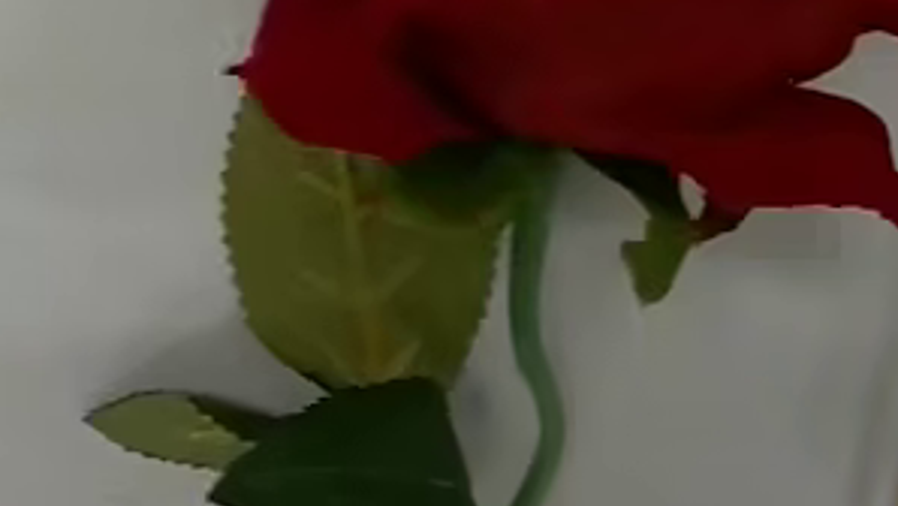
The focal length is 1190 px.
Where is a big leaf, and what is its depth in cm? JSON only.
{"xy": [329, 266], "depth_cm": 19.1}
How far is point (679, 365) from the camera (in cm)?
19.5
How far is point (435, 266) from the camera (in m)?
0.191
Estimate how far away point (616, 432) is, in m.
0.198
